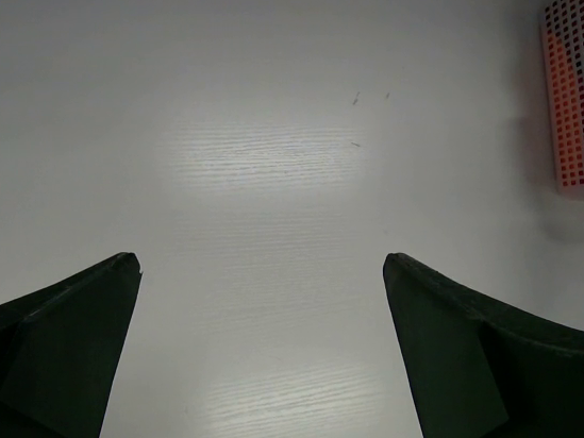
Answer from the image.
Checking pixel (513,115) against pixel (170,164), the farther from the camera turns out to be pixel (513,115).
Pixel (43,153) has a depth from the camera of fifteen inches.
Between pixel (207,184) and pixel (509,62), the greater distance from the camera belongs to pixel (509,62).
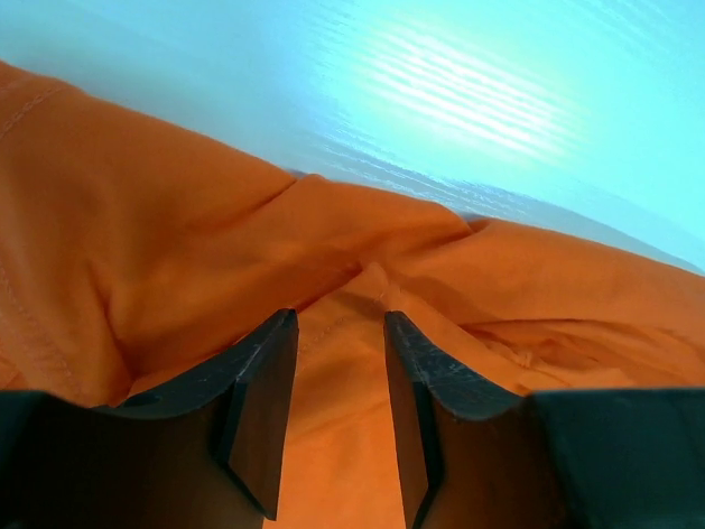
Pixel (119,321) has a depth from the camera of six inches.
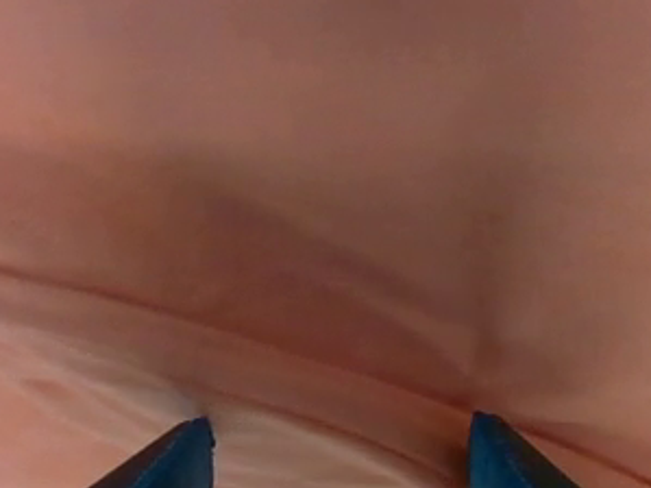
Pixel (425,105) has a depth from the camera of six inches.
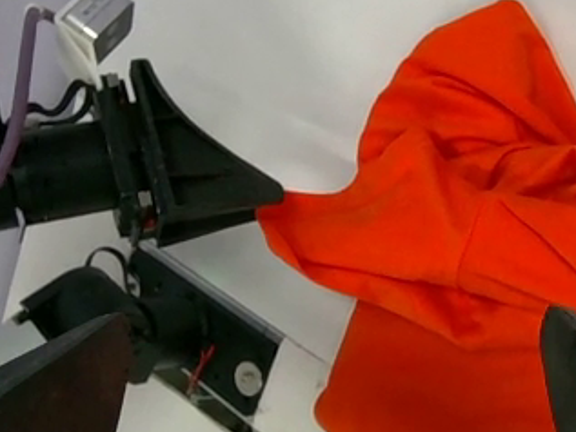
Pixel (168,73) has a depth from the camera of twenty-seven inches.
